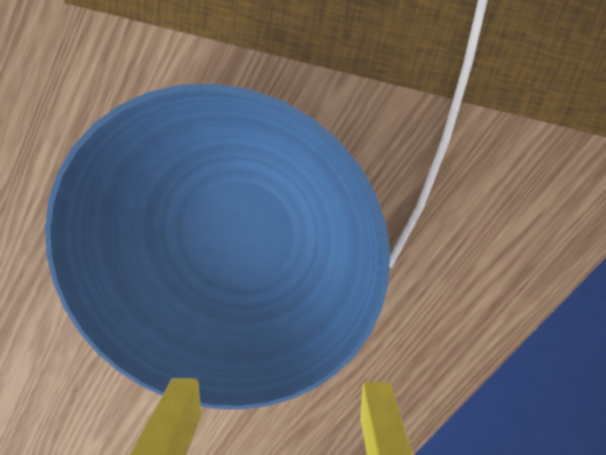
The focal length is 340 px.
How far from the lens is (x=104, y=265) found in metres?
0.216

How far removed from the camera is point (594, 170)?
227mm

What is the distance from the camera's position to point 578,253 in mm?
244

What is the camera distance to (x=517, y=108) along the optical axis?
0.218m

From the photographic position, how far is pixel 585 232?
0.239 m

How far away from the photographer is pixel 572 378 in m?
1.060

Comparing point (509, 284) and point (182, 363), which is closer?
point (182, 363)

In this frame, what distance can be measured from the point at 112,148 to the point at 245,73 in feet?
0.310

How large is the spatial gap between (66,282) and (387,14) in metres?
0.248

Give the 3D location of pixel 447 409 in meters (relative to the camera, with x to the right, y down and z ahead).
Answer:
(0.122, 0.155, 0.285)

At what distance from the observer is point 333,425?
0.294 metres

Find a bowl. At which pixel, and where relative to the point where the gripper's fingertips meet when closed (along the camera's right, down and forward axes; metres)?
(218, 245), offset (-0.054, -0.054, 0.117)

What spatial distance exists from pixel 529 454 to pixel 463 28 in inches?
57.61

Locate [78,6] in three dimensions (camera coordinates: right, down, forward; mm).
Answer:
(-141, -139, 212)

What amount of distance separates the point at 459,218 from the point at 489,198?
0.023 meters

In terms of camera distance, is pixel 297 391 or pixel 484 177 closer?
pixel 297 391

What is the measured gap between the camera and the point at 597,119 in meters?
0.218
